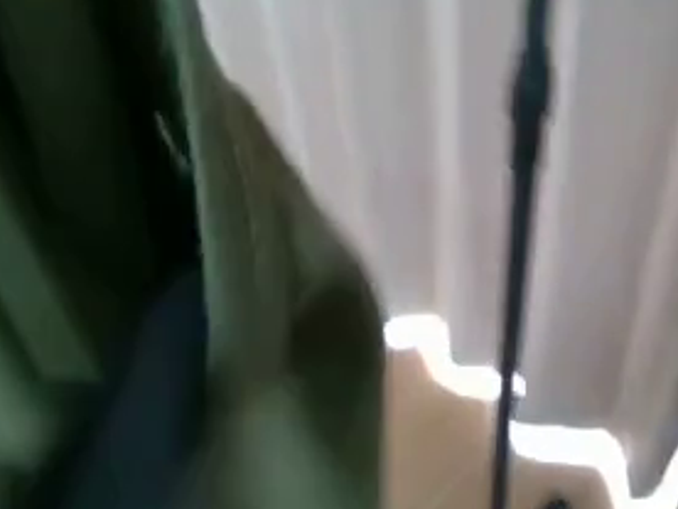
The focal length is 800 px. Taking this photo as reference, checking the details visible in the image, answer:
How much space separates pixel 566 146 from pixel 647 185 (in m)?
0.096

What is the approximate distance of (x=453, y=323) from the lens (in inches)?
47.20

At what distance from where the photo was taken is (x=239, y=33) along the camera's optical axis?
108.5 cm

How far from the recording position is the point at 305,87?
1067 mm

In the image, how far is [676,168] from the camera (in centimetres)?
76.6

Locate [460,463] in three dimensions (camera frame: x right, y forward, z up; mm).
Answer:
(184, 1172, -314)

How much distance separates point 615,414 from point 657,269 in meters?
0.295

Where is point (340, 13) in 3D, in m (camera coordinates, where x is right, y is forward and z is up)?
(0.004, 0.945, 0.275)

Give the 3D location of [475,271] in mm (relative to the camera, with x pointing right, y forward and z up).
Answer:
(188, 1080, -25)

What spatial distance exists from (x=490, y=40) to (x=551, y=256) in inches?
10.92

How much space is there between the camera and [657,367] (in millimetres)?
955

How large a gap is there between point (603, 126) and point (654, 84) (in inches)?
3.05

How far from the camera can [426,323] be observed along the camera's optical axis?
1247 mm

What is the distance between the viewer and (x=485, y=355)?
1.209 metres

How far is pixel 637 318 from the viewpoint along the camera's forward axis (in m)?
0.924

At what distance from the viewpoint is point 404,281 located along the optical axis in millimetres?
1219
